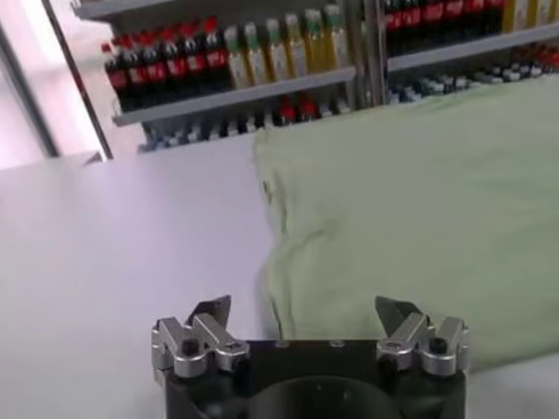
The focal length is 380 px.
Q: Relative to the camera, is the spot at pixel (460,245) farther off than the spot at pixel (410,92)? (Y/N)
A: N
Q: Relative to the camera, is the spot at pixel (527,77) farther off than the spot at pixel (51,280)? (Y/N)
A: Y
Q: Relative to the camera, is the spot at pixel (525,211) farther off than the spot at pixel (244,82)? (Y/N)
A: N
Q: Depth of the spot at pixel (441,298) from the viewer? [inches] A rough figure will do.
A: The range from the camera to the spot at pixel (441,298) is 9 inches.
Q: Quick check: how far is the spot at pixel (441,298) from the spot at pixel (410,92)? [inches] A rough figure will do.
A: The segment joining the spot at pixel (441,298) and the spot at pixel (410,92) has a length of 52 inches.
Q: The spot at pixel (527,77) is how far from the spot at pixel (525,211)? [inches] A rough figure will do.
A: A straight line from the spot at pixel (525,211) to the spot at pixel (527,77) would be 52 inches long.
